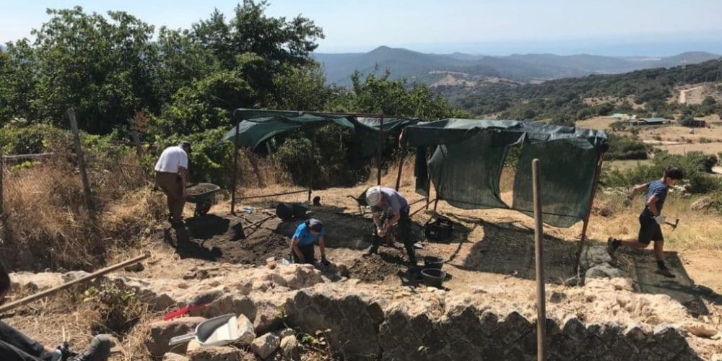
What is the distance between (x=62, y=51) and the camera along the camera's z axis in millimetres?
15727

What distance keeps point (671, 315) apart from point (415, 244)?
3.94 metres

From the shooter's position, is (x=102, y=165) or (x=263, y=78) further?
(x=263, y=78)

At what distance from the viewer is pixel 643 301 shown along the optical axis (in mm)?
5266

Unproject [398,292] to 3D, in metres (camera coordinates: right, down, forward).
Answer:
(0.41, 1.21, 5.25)

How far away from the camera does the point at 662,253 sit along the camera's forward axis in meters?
7.19

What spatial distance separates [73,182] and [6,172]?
102 cm

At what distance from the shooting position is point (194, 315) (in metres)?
5.03

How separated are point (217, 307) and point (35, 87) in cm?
1562

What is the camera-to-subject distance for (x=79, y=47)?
15961 mm

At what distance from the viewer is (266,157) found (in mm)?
13742

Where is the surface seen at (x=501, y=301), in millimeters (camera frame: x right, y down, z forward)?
(1382, 1190, 4785)

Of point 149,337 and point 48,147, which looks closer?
point 149,337

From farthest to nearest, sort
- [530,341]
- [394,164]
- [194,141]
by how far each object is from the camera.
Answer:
[394,164] > [194,141] > [530,341]

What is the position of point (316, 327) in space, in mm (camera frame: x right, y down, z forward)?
(-445, 1474, 4879)

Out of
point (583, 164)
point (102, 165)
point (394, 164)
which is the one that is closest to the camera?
point (583, 164)

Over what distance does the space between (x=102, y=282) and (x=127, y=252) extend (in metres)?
2.50

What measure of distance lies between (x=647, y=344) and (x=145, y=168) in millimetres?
9106

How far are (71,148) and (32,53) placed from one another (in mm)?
11450

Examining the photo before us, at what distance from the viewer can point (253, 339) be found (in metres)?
4.57

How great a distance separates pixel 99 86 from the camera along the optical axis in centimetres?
1577

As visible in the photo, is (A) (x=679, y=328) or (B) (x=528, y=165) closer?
(A) (x=679, y=328)

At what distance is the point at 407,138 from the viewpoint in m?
8.35
